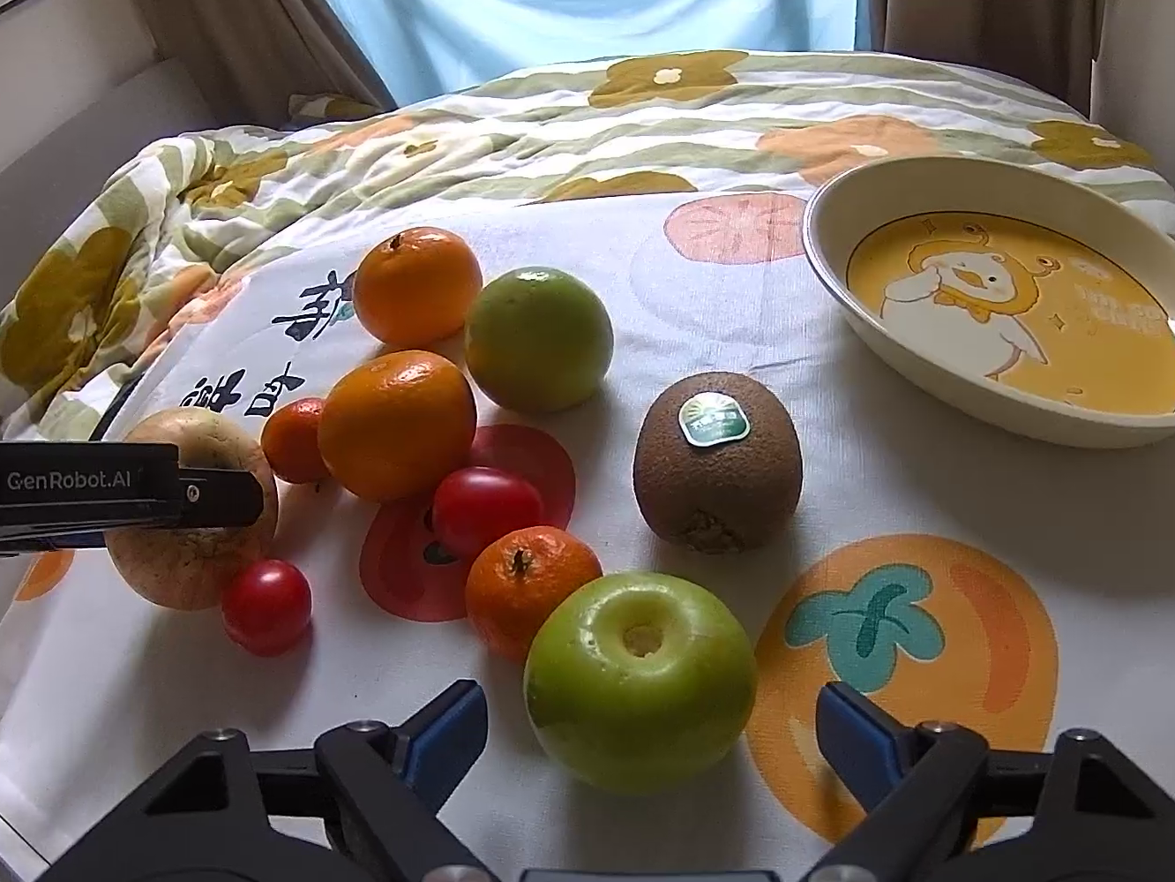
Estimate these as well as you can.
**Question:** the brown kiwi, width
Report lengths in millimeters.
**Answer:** Around 48 mm.

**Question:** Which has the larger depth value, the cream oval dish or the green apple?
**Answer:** The cream oval dish.

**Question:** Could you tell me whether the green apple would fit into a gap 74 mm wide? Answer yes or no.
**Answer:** Yes.

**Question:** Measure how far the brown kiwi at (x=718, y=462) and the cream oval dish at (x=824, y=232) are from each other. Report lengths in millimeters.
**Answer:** Around 140 mm.

